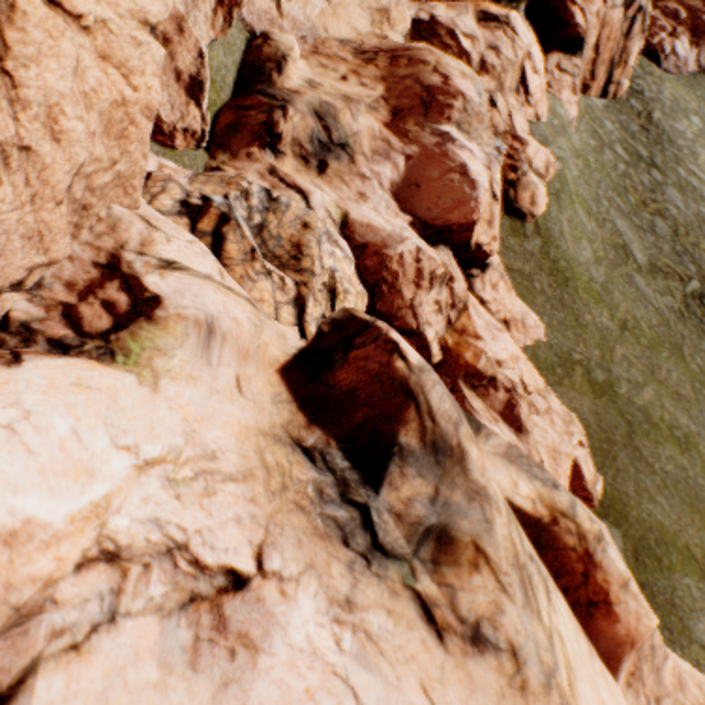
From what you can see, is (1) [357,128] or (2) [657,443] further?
(2) [657,443]

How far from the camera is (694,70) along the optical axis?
36147mm

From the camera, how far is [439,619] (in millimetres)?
7819

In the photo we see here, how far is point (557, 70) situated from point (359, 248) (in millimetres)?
17706

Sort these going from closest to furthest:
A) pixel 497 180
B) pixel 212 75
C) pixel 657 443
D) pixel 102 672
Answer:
pixel 102 672 < pixel 212 75 < pixel 497 180 < pixel 657 443

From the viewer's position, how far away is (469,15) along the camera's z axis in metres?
21.0

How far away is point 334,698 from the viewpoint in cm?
592

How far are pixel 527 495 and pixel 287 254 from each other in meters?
5.74

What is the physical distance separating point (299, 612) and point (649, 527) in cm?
1272

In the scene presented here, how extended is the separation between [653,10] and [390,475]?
4120 centimetres

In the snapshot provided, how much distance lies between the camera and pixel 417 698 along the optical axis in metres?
6.81

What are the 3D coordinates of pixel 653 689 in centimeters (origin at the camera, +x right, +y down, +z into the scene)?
(535, 589, 1231)

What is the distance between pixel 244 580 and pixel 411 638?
7.14ft

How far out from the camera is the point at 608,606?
36.1ft

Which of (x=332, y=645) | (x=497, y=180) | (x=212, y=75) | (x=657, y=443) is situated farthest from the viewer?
(x=657, y=443)

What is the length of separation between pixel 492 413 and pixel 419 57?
30.8 ft

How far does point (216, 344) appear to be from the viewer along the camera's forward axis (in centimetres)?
825

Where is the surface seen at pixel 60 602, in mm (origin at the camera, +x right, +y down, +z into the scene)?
(-2365, 1968, 5043)

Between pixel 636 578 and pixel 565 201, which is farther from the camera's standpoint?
pixel 565 201

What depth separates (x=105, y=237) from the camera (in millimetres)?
8159

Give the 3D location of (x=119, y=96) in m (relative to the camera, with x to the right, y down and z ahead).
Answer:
(-3.28, -3.60, 7.76)

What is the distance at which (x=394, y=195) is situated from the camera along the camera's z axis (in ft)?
44.3

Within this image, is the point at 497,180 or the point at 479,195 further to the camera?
the point at 497,180
